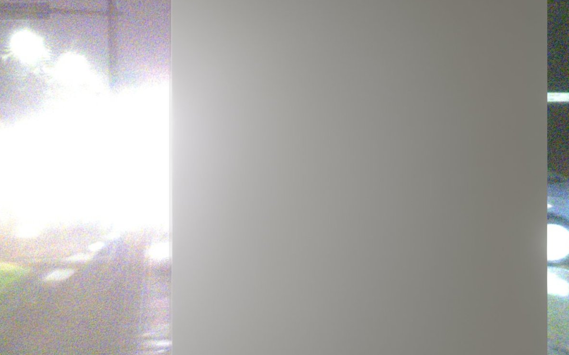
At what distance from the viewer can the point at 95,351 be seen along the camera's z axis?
12.7 meters

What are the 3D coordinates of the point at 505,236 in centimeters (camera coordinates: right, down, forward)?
(286, 76, 2130)

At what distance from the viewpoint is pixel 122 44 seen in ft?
138

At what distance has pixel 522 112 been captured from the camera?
2079 inches

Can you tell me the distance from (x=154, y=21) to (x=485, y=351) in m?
29.9

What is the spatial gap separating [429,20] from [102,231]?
19.5 m

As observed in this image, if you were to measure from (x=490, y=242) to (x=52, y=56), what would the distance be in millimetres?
22587

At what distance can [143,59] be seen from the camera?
4201cm

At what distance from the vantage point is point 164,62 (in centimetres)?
4217

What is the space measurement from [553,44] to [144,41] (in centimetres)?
1607

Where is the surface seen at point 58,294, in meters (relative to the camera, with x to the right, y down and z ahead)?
(-2.43, 1.25, 17.50)

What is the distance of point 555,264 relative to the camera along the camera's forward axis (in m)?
21.1

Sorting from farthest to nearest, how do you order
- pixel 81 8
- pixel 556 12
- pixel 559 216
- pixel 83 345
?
pixel 556 12 > pixel 81 8 > pixel 559 216 > pixel 83 345

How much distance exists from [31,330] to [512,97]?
4025 cm

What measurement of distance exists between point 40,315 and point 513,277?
648 cm

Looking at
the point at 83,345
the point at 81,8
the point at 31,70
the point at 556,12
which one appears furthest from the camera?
the point at 556,12

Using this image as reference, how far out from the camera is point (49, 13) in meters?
45.4

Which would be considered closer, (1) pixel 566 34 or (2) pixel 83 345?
(2) pixel 83 345

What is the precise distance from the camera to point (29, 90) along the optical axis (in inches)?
1648

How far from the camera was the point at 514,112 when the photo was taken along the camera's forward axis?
52.9 m

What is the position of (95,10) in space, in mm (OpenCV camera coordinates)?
(-5213, -4592, 45273)

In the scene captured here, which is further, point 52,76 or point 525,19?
point 525,19

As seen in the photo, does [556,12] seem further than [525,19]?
No
